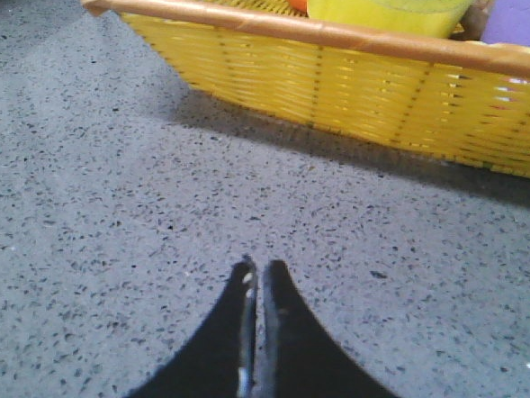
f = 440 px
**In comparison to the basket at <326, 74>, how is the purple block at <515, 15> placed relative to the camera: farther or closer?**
Farther

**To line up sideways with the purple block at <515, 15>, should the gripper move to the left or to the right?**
Right

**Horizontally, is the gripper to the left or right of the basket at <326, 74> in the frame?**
Left

